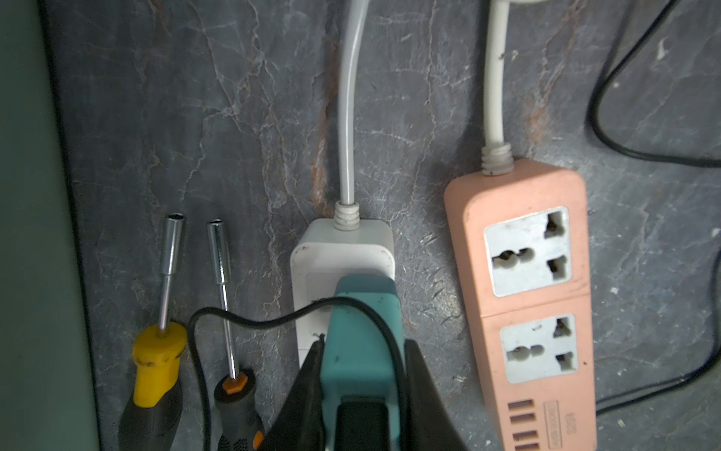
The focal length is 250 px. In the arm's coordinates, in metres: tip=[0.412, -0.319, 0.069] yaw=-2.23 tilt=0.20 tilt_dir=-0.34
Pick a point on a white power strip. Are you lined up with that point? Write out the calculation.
White power strip: pixel (331, 252)
Where the gripper would land: (369, 281)
Error right in the picture: about -0.017 m
Error up in the picture: about 0.027 m
Picture right, in the arm's axes = (cos(yaw), sin(yaw)) = (cos(-2.23), sin(-2.23)) = (-0.612, -0.790)
Picture up, in the arm's axes = (-sin(yaw), cos(yaw)) = (0.790, -0.612)
Move = error right * picture right + error up * picture up = -0.017 * (-0.612, -0.790) + 0.027 * (0.790, -0.612) = (0.032, -0.003) m
Target = tip + move = (0.412, -0.319) + (0.032, -0.003) = (0.444, -0.322) m
Length of the move = sqrt(0.032^2 + (-0.003)^2) = 0.032 m
Lined up (within 0.02 m)? 0.032 >= 0.02, so no
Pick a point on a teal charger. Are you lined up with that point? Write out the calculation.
Teal charger: pixel (356, 368)
Where the gripper would land: (369, 281)
Error right in the picture: about -0.001 m
Error up in the picture: about 0.012 m (measured in the arm's xy plane; from this camera angle, the point appears below the landing spot)
Picture right, in the arm's axes = (cos(yaw), sin(yaw)) = (cos(-2.23), sin(-2.23)) = (-0.612, -0.790)
Picture up, in the arm's axes = (-sin(yaw), cos(yaw)) = (0.790, -0.612)
Move = error right * picture right + error up * picture up = -0.001 * (-0.612, -0.790) + 0.012 * (0.790, -0.612) = (0.010, -0.007) m
Target = tip + move = (0.412, -0.319) + (0.010, -0.007) = (0.422, -0.326) m
Length of the move = sqrt(0.010^2 + (-0.007)^2) = 0.012 m
Lined up (within 0.02 m)? 0.012 < 0.02, so yes
